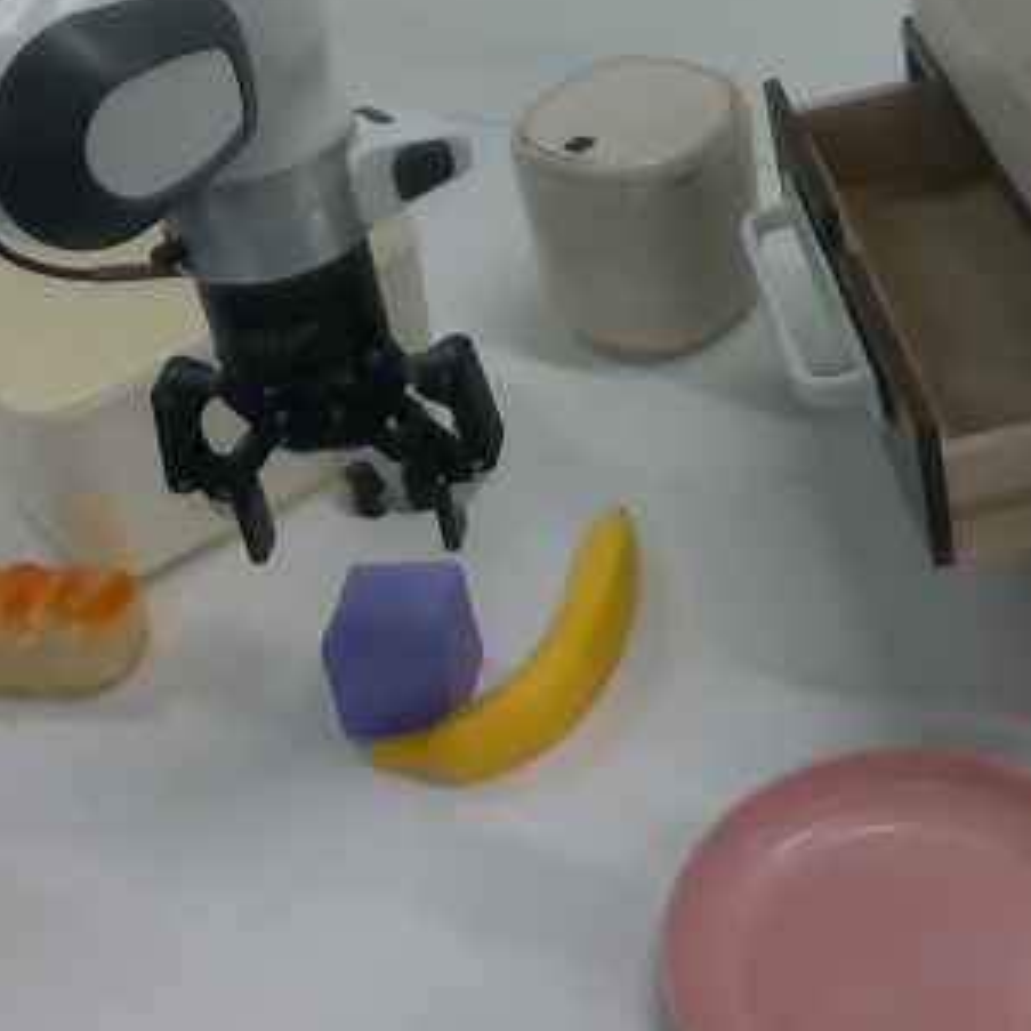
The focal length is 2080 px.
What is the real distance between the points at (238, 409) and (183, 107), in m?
0.205
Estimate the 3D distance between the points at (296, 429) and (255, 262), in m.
0.111
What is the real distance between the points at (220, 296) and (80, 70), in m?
0.162
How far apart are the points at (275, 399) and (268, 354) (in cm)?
4.9
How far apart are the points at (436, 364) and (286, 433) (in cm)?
7.4
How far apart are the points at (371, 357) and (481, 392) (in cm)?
5.4
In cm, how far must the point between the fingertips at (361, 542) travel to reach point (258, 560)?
4.7
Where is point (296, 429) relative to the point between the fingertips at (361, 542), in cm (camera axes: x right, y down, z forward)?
-2.1, -5.6, -4.7
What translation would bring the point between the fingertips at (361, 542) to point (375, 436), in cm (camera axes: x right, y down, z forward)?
1.5, -5.4, -5.5
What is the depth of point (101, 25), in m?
0.729
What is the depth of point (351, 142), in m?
0.847
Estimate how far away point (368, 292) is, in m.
0.881
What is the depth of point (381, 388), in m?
0.902
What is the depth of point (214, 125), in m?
0.760
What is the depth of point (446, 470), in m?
0.922
